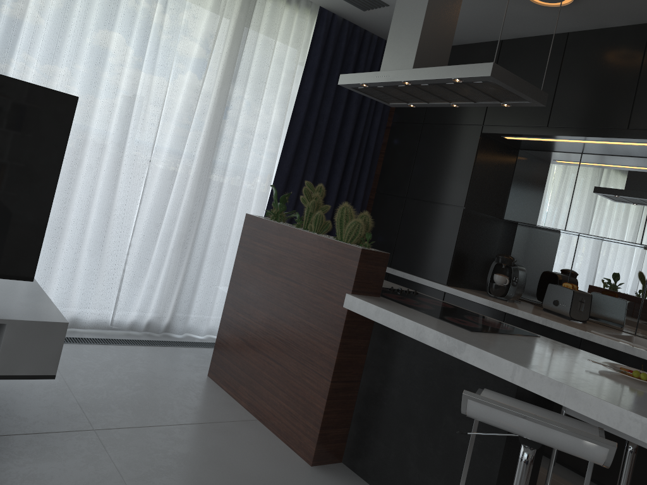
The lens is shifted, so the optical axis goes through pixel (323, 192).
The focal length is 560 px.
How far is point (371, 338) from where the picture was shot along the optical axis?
8.26 feet

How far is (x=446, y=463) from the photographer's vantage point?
6.87 feet

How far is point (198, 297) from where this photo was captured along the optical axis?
397 cm

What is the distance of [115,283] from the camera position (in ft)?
11.7

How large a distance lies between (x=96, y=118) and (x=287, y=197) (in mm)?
1311

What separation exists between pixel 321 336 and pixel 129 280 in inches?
66.3

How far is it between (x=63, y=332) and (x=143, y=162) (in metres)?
1.80

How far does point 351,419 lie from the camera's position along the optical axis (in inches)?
98.9

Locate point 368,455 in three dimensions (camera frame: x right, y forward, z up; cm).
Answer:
(19, 240, -113)

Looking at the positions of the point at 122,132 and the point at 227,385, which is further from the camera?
the point at 122,132

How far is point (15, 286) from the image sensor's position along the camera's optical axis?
7.40 feet

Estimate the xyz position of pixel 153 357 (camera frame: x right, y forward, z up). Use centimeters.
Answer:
(-101, 331, -98)

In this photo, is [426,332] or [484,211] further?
[484,211]

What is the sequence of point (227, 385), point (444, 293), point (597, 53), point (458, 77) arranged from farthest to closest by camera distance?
1. point (444, 293)
2. point (597, 53)
3. point (227, 385)
4. point (458, 77)

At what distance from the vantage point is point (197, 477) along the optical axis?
2.10 meters

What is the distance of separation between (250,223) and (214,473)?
1.38 m

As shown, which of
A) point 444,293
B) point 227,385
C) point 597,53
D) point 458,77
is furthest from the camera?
point 444,293

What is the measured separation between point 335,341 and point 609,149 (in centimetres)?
226

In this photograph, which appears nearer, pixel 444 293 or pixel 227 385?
pixel 227 385

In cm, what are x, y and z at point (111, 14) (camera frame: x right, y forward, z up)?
(-126, 332, 106)

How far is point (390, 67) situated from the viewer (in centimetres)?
301

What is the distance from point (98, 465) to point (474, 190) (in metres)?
2.90

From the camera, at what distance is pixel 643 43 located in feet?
10.5
